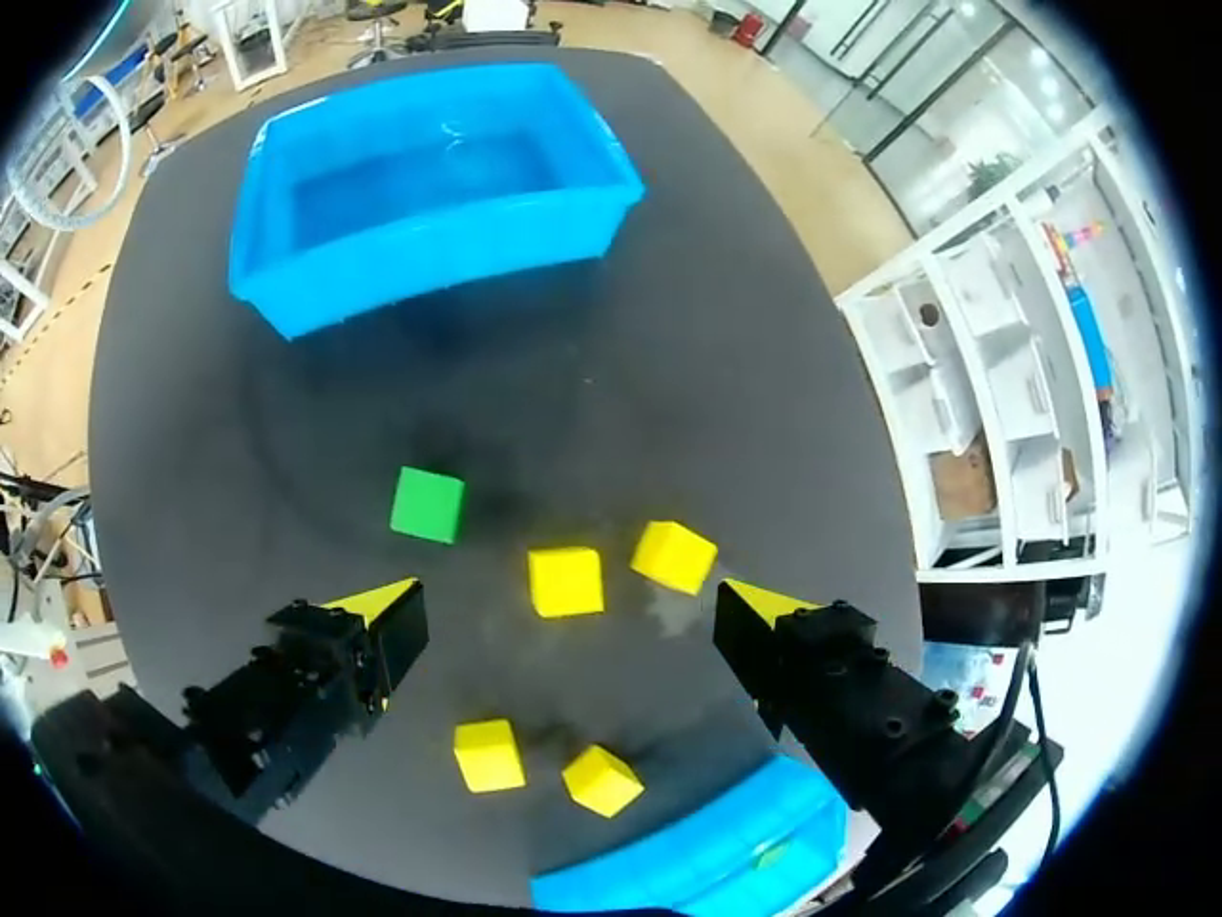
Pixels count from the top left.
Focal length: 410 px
- Looking at the yellow cube at (568, 583), how wide is it?
- around 3.4 centimetres
- Estimate the real-world distance between the green cube at (430, 501) and the yellow cube at (568, 583).
- around 7.3 centimetres
- What is the distance between the camera and the yellow cube at (568, 583)?
- around 17.9 centimetres
